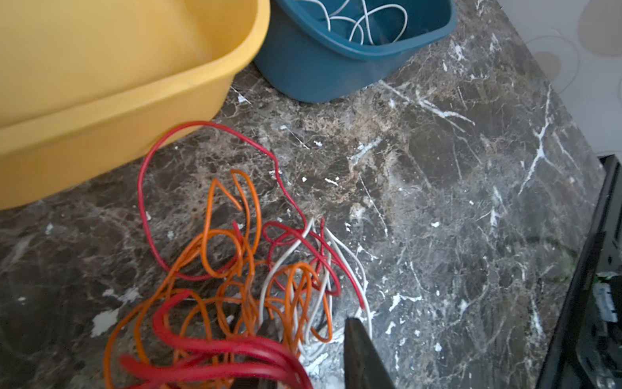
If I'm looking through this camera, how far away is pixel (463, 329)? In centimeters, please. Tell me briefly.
20.1 cm, roughly.
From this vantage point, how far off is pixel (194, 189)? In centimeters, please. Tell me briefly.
Close to 14.4 cm.
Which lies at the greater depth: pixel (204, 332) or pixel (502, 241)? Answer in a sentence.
My answer is pixel (502, 241).
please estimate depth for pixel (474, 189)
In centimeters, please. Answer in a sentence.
That's 25.5 cm.
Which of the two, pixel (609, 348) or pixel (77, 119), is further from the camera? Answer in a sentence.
I'd go with pixel (609, 348).
